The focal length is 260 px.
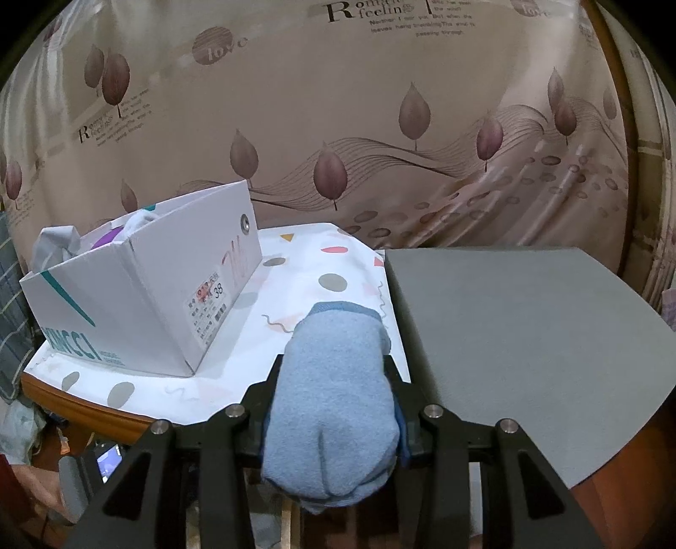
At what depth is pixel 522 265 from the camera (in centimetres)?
34.2

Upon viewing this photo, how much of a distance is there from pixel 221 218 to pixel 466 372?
0.894 ft

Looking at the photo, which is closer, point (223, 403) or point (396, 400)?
point (396, 400)

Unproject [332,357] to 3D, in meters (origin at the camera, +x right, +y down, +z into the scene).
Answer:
(0.000, 0.024, 0.092)

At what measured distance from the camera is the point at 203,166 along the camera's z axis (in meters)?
0.398

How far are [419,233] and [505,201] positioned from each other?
195 mm

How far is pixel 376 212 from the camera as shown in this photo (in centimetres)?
45.7

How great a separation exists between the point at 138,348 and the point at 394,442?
19.3 cm

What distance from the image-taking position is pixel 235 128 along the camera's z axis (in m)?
0.357

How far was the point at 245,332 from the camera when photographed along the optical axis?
0.217 m

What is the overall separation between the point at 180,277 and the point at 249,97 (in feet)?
1.127

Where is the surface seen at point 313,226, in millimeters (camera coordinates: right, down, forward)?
(-35, -113, 442)

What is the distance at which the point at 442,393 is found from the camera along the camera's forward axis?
0.179m

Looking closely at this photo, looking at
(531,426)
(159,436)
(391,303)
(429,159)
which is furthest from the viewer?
(429,159)

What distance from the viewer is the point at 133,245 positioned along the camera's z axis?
12.2cm

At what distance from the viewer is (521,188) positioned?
0.381 meters

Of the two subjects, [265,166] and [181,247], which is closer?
[181,247]
